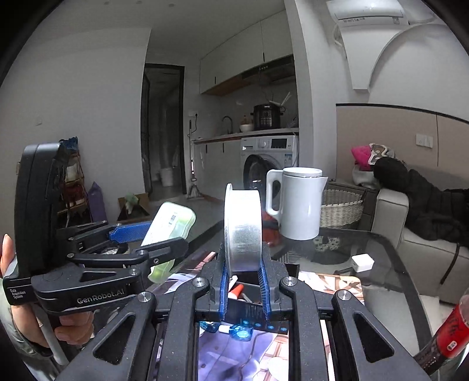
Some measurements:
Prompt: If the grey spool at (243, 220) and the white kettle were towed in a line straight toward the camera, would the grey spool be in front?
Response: yes

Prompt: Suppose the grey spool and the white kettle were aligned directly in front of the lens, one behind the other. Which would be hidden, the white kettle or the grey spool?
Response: the white kettle

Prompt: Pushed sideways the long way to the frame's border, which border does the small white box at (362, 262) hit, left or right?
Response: left

